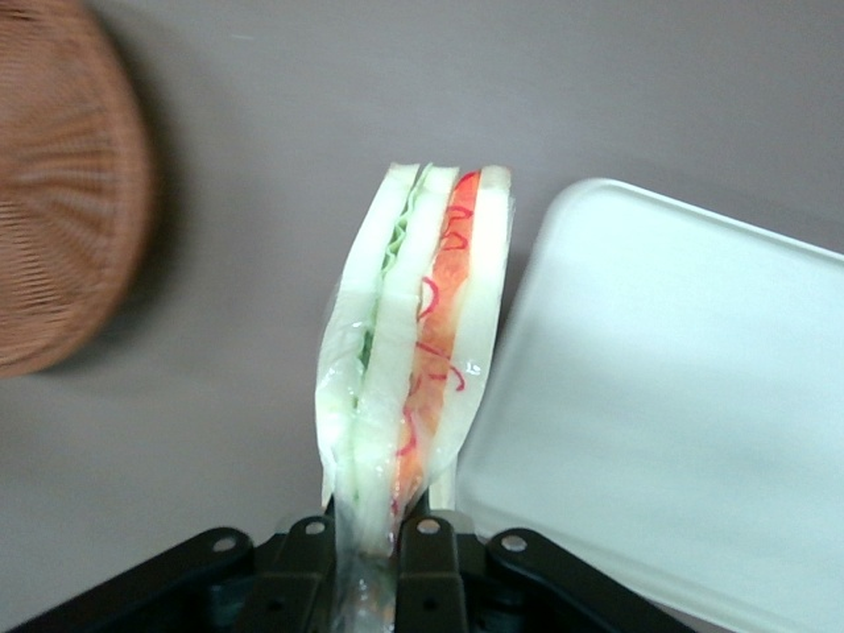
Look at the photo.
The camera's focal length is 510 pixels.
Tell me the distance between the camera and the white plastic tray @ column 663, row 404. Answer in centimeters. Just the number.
34.8
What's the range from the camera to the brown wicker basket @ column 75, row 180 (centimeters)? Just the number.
37.1
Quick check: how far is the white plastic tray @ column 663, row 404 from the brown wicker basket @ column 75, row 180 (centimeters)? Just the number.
44.8
